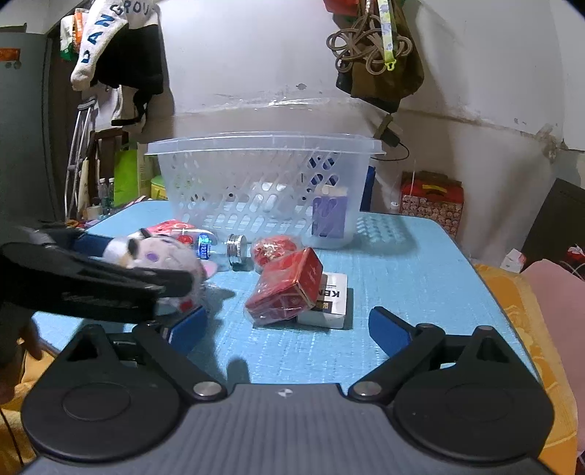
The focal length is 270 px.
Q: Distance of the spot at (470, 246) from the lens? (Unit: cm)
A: 99.6 centimetres
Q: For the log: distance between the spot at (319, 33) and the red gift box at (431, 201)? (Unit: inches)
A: 31.4 inches
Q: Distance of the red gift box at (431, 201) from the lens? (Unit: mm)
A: 934 millimetres
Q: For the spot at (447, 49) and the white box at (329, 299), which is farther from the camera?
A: the spot at (447, 49)
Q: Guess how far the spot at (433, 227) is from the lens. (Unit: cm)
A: 39.1 centimetres
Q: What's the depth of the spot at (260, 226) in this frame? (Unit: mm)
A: 315 millimetres
